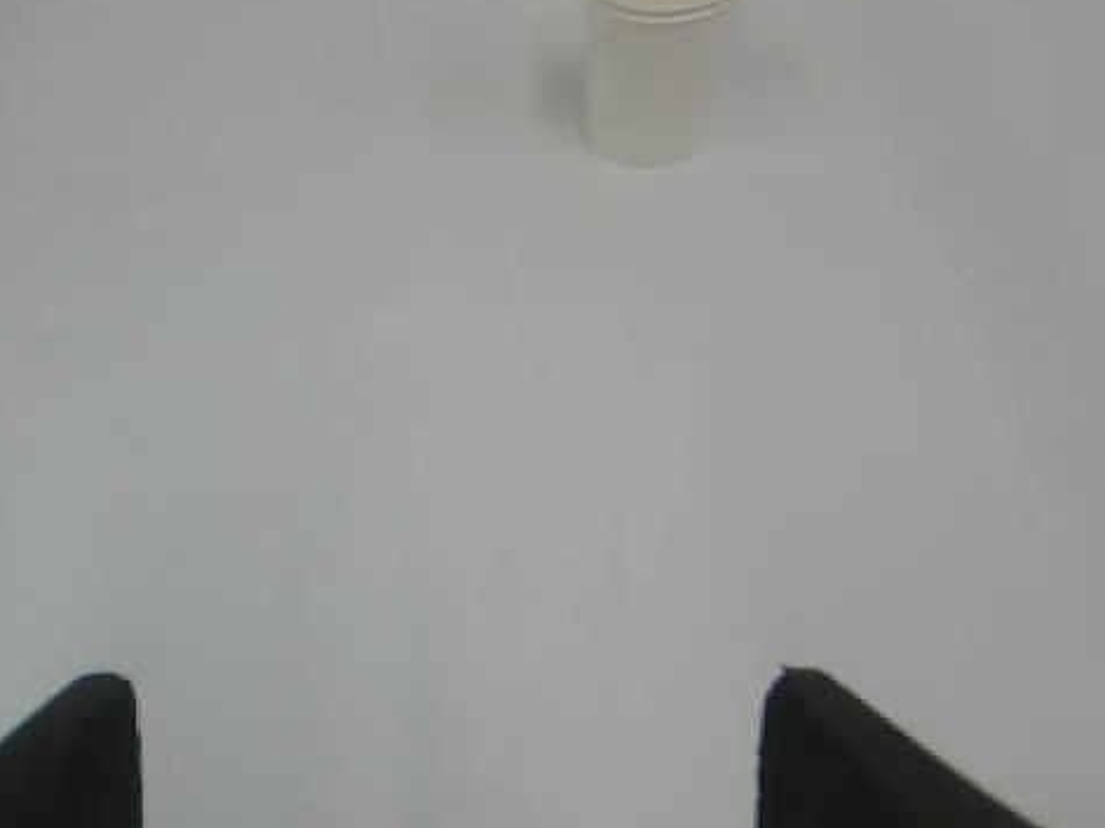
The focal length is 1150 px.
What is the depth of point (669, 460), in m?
0.424
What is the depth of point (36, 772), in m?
0.093
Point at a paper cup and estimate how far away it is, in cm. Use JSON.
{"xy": [658, 52], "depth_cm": 47.9}
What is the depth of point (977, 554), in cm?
39.4
